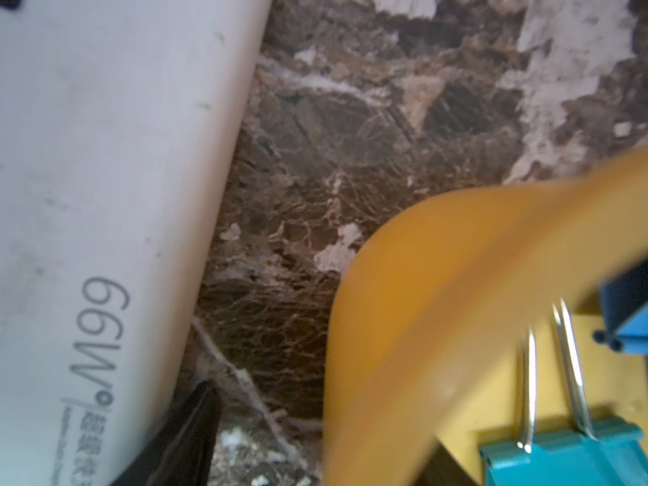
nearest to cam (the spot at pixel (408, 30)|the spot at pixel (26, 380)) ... spot at pixel (26, 380)
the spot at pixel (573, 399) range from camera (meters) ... 0.103
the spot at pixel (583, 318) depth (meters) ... 0.098
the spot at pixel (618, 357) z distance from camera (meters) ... 0.103
